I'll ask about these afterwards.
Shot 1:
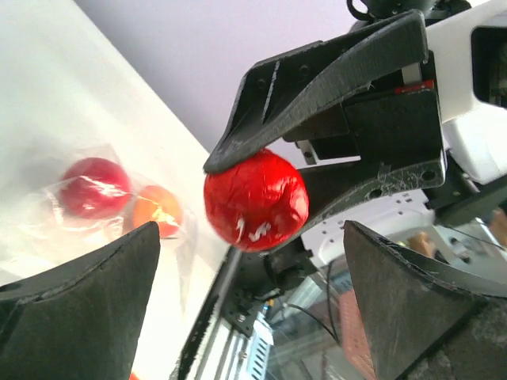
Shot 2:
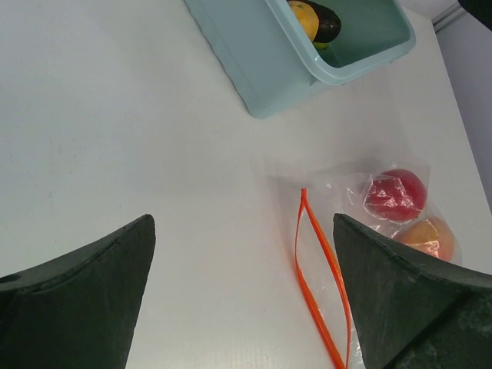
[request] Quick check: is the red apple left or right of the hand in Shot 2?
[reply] right
